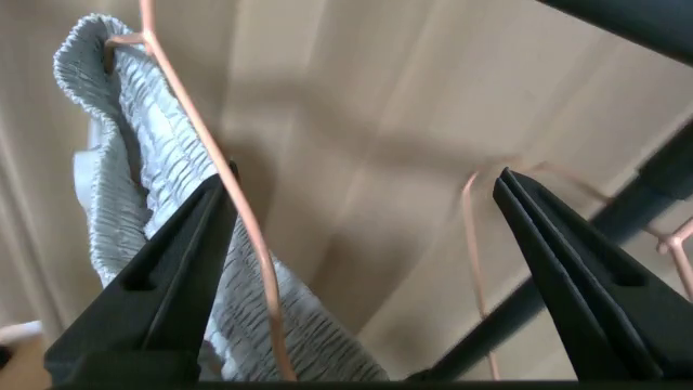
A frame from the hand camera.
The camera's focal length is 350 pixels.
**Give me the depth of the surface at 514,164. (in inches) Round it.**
16in

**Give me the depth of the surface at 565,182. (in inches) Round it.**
17in

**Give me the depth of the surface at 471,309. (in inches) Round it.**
25in

